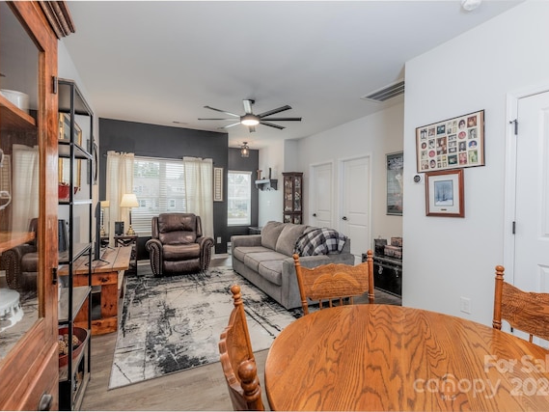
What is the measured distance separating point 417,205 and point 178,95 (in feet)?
10.9

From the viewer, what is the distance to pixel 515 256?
2135 mm

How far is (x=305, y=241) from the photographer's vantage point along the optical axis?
385 centimetres

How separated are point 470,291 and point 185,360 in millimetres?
2408

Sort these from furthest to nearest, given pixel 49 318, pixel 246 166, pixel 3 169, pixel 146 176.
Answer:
1. pixel 246 166
2. pixel 146 176
3. pixel 49 318
4. pixel 3 169

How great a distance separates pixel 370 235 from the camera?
16.0 ft

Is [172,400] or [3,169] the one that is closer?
[3,169]

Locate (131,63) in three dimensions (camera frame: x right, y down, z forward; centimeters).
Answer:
(-151, -151, 304)

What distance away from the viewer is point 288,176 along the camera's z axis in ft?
21.7

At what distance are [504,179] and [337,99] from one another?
249 cm

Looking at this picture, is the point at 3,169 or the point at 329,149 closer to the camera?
the point at 3,169

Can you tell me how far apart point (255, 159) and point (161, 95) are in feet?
14.1

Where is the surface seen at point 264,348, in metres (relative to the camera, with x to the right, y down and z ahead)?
(-0.08, 1.23, 2.46)

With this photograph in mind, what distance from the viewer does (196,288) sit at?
4.04m

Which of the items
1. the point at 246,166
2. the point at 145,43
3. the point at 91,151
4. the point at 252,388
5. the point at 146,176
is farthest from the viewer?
the point at 246,166

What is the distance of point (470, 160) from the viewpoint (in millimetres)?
2405

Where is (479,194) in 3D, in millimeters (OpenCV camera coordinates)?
(1690, -95, 2364)

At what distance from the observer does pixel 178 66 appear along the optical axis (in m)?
3.09

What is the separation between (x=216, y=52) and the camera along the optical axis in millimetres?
2798

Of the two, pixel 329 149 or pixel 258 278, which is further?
pixel 329 149

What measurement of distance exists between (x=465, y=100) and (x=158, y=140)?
516 cm

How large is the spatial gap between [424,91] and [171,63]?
8.49 feet

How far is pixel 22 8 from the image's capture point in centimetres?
85
